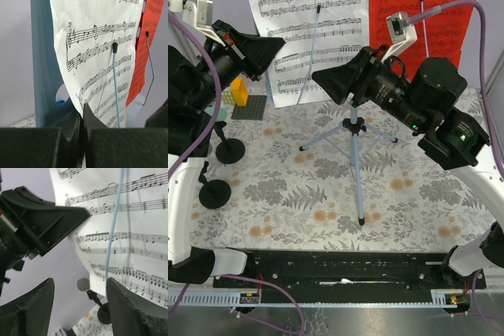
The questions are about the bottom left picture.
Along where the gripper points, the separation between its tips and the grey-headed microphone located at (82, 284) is 22.0 cm.
